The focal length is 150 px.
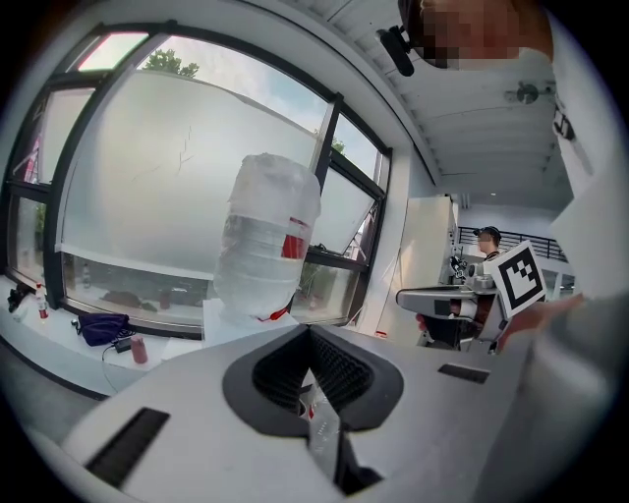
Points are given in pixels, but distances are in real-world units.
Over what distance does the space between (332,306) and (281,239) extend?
4.630ft

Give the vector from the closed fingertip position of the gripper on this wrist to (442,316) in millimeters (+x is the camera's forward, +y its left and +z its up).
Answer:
(25, -147, -25)

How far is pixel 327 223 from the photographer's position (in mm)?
1259

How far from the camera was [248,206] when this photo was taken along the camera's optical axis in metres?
0.313

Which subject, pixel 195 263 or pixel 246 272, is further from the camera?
pixel 195 263

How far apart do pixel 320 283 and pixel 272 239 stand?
1152 millimetres

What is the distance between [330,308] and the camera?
1558 millimetres

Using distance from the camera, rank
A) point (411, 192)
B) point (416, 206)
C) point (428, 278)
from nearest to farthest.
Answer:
point (428, 278), point (416, 206), point (411, 192)

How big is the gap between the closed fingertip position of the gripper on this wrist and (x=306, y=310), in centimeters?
136.7

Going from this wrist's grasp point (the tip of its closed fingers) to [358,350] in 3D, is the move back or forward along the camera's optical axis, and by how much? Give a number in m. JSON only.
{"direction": "back", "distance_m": 0.040}

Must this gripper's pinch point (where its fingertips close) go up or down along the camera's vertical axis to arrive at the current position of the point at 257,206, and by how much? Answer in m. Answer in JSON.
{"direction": "up", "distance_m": 0.154}

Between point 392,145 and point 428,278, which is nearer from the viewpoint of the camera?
point 428,278

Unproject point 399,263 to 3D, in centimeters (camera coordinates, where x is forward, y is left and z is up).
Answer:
(129.4, -82.3, -11.6)

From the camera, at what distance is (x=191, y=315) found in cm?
77.5

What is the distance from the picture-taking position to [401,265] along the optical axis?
4.188ft

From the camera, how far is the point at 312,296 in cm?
138.7

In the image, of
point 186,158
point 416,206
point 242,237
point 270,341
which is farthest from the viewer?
point 416,206

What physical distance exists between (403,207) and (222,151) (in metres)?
1.616

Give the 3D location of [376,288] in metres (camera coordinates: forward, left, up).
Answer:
(1.421, -0.651, -0.375)

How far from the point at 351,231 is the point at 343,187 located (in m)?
0.438

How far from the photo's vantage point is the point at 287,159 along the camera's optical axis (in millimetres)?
339

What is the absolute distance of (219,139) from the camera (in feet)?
2.200

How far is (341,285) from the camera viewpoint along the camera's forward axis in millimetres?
1584

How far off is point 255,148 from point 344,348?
42.89 inches

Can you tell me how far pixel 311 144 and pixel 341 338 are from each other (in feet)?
4.233

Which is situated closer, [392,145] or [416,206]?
[416,206]

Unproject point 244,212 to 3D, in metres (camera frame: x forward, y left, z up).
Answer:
(0.315, 0.156, 0.089)
